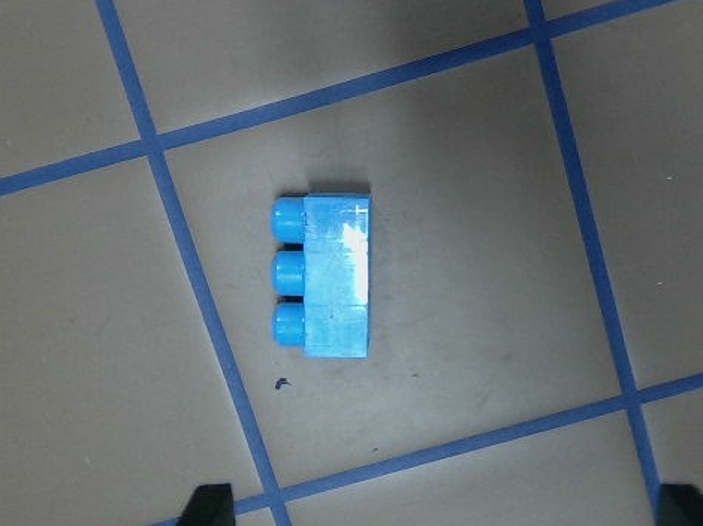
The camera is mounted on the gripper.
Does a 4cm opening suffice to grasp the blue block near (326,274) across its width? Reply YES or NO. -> NO.
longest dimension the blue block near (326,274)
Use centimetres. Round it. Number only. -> 9
